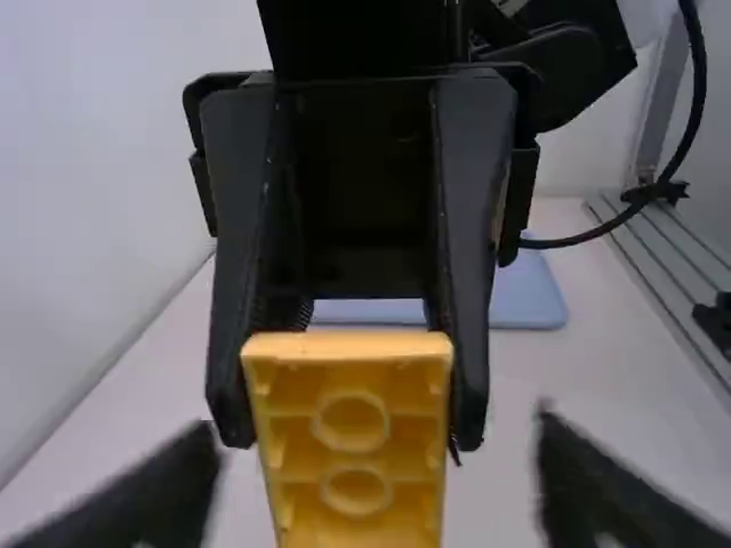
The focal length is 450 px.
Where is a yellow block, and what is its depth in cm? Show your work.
Position in the image: (348, 449)
Endpoints: (258, 438), (447, 438)
Size in the image = 447 − 258 = 189 px
Actual size ≈ 3.0 cm
Distance from the camera = focal length × actual size ÷ size in the image = 450 × 3.0 ÷ 189 = 7.1 cm
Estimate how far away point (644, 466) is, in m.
0.390
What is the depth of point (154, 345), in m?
0.575
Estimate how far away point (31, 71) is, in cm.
44.6
